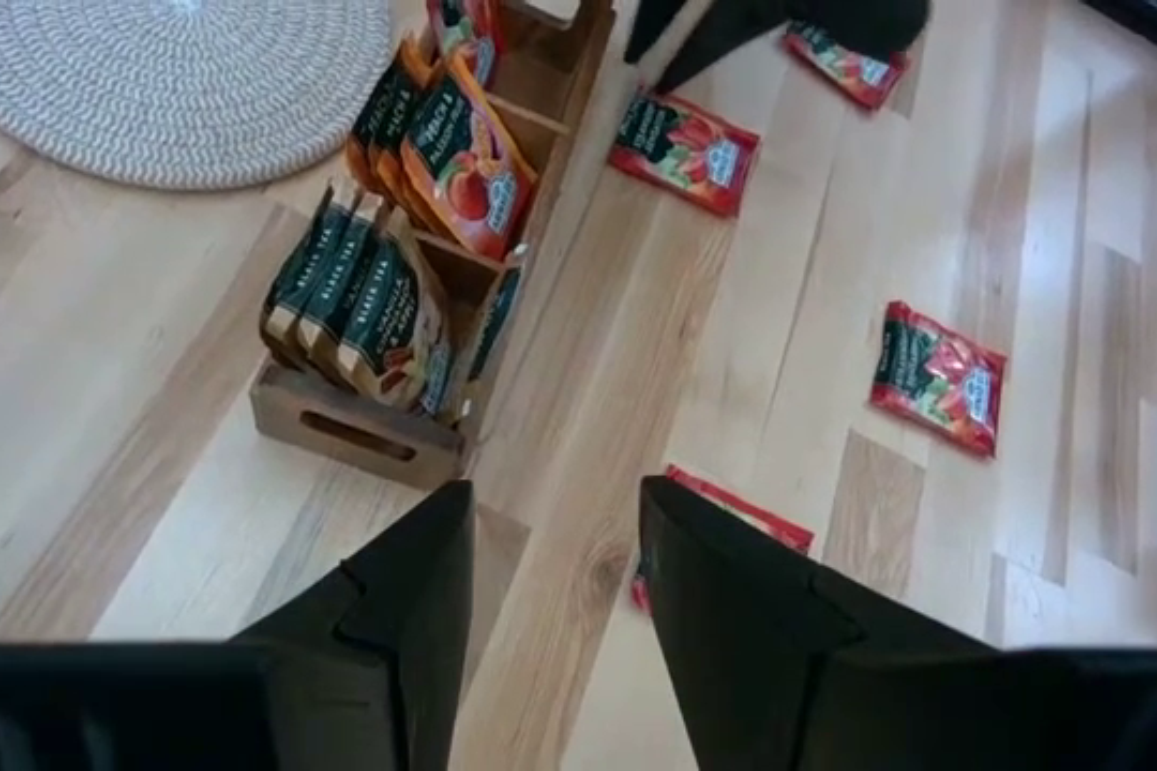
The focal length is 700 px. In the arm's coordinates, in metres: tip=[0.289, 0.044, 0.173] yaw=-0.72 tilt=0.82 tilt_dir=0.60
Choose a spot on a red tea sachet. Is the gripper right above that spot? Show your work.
Red tea sachet: pixel (939, 375)
Where the gripper would land: (407, 631)
Error right in the image ~ 0.272 m
Error up in the image ~ 0.133 m
Image right, in the arm's axes = (cos(yaw), sin(yaw)) = (cos(-0.72), sin(-0.72)) = (0.752, -0.659)
Image up, in the arm's axes = (-sin(yaw), cos(yaw)) = (0.659, 0.752)
Move = error right * image right + error up * image up = 0.272 * (0.752, -0.659) + 0.133 * (0.659, 0.752) = (0.292, -0.079) m
New position = tip + move = (0.289, 0.044) + (0.292, -0.079) = (0.581, -0.035) m
Length of the move = sqrt(0.292**2 + (-0.079)**2) = 0.302 m
Lined up (within 0.02 m)? 0.302 >= 0.02, so no
